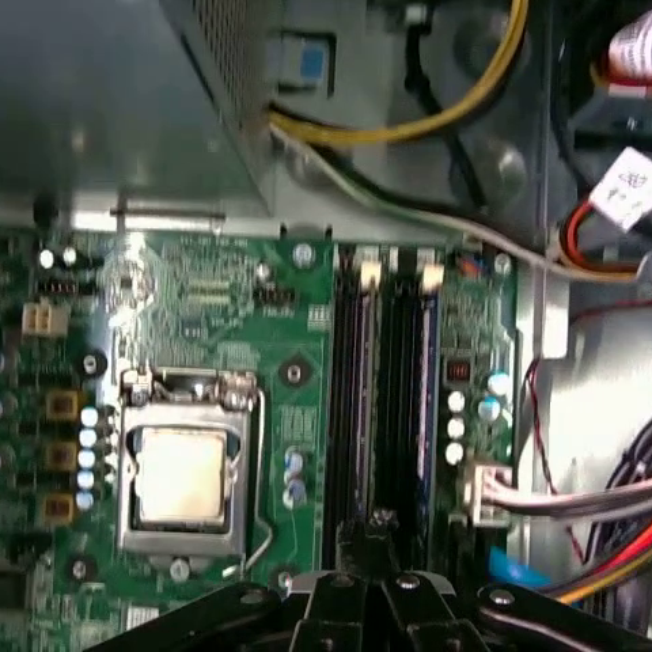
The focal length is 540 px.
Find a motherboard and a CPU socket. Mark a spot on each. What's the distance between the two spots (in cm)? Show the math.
Motherboard: pixel (147, 417), depth ≈ 19.1 cm
CPU socket: pixel (186, 417), depth ≈ 19.1 cm
Difference in the image plane ≈ 1.4 cm
Depth difference = 19.1 - 19.1 = 0.0 cm
Straight-line distance = √(difference in the image plane² + depth difference²) = √(1.4² + 0.0²) = 1.4 cm
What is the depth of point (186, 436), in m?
0.191
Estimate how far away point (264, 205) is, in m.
0.192
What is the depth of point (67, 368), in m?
0.197
